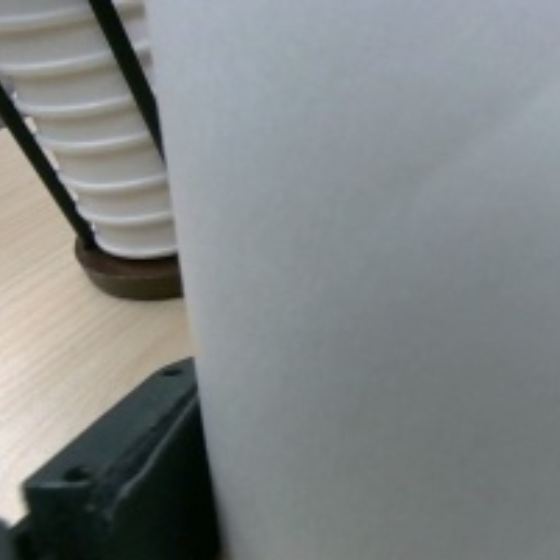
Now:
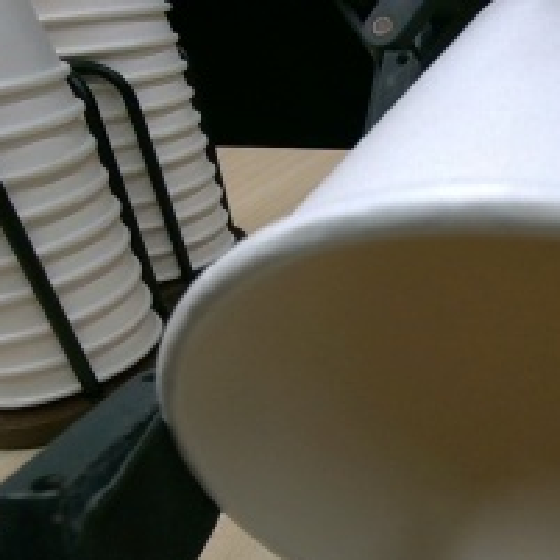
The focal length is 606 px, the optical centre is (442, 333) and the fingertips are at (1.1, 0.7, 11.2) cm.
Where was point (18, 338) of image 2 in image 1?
[139, 186]
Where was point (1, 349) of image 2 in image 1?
[125, 196]
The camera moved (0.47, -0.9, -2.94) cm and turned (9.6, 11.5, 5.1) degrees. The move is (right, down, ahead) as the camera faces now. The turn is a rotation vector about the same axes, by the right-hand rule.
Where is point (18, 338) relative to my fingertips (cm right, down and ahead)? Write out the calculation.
In image 1: (139, 186)
Lens distortion: small
With the camera's turn undone = (139, 186) rotated by (-9.6, -11.5, -5.1) degrees = (-31, 314)
Disparity in x = -31 - 18 = -49 px
Pixels from centre = -31 - 442 = -473 px
Depth = (focal length * move right - pixels from centre * move ahead) / disparity = (606 * 0.47 - (-473) * (-2.94)) / (-49) = (284.82 - 1390.62) / (-49) = -1105.8 / (-49) = 22.6 cm
Right of the camera ≈ -16.0 cm
Down from the camera ≈ 0.2 cm
From the fingertips = (right, down, depth) - fingertips = (-16.0, 0.2, 22.6) - (1.1, 0.7, 11.2) = (-17.1, -0.5, 11.4) cm
Between the fingers? no
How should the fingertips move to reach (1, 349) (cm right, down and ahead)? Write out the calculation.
In image 1: (125, 196)
Lens distortion: small
With the camera's turn undone = (125, 196) rotated by (-9.6, -11.5, -5.1) degrees = (-49, 326)
Disparity in x = -49 - 1 = -50 px
Pixels from centre = -49 - 442 = -491 px
Depth = (focal length * move right - pixels from centre * move ahead) / disparity = (606 * 0.47 - (-491) * (-2.94)) / (-50) = (284.82 - 1443.54) / (-50) = -1158.72 / (-50) = 23.2 cm
Right of the camera ≈ -17.1 cm
Down from the camera ≈ 0.6 cm
From the fingertips = (right, down, depth) - fingertips = (-17.1, 0.6, 23.2) - (1.1, 0.7, 11.2) = (-18.2, -0.1, 12.0) cm
Between the fingers? no
